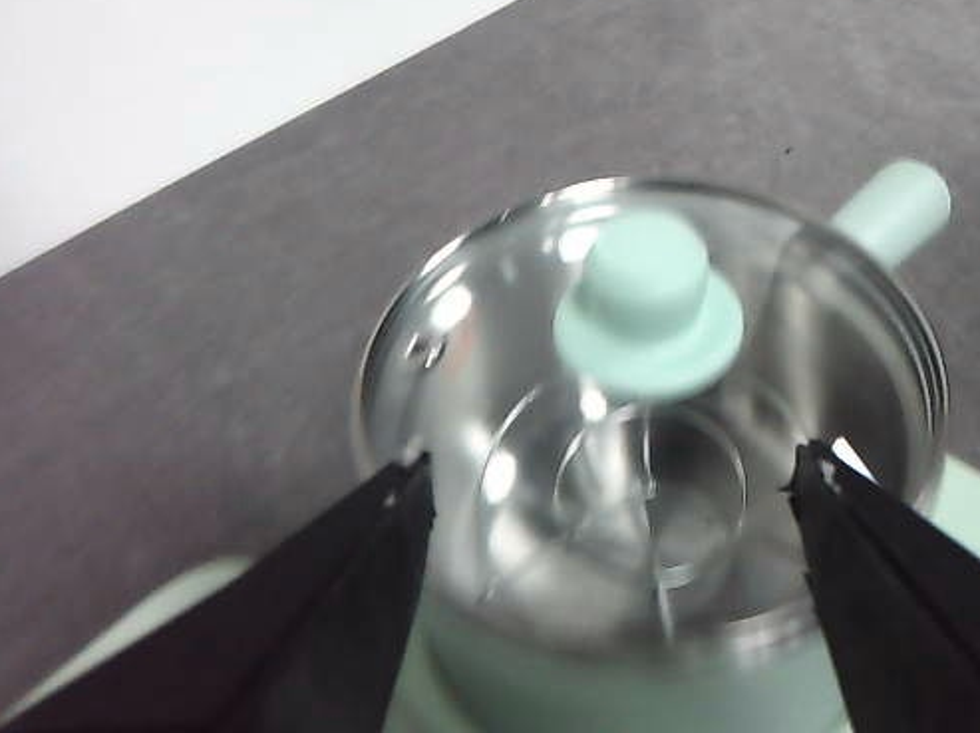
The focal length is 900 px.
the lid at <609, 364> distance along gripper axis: 0.098 metres
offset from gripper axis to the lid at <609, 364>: 0.002 metres left; 0.034 metres down
